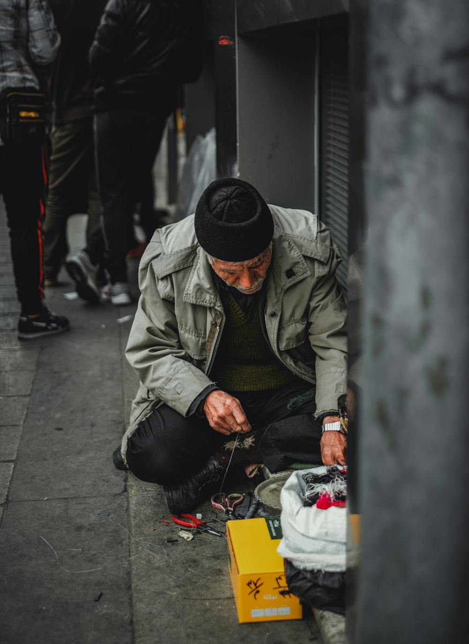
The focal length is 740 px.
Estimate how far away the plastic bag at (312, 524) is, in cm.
217.4
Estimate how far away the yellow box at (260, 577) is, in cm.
227.9
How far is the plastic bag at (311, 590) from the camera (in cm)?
216.0
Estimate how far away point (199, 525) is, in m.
2.797
